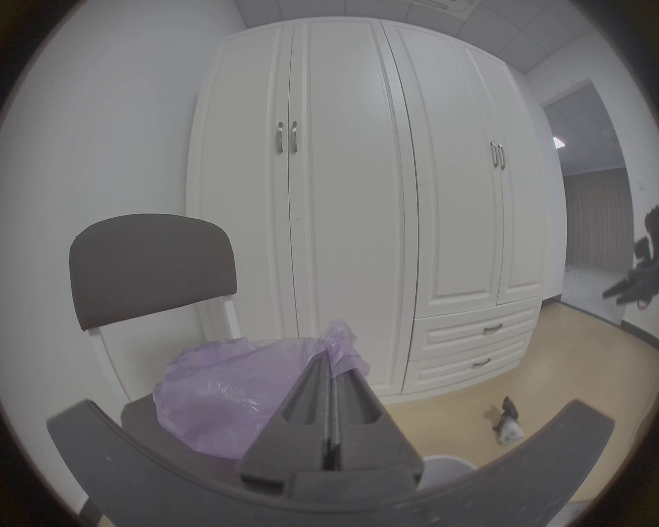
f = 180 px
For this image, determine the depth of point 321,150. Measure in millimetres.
489 mm

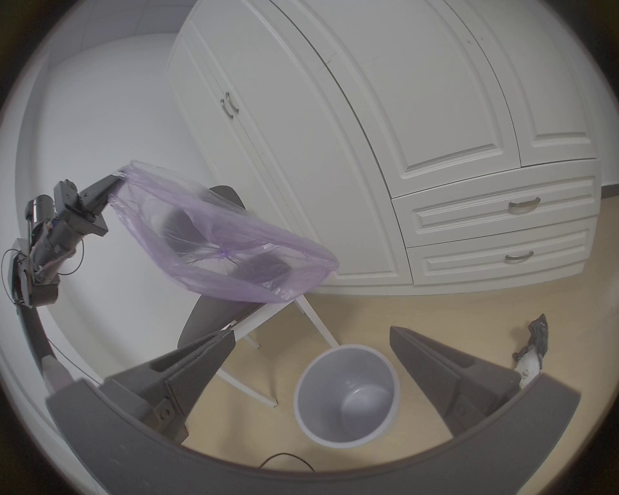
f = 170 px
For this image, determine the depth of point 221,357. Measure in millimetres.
70 mm

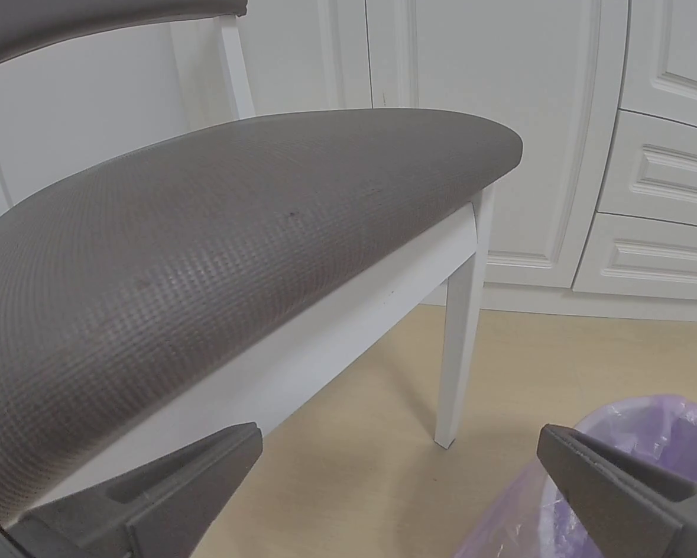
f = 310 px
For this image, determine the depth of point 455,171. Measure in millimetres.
116 mm

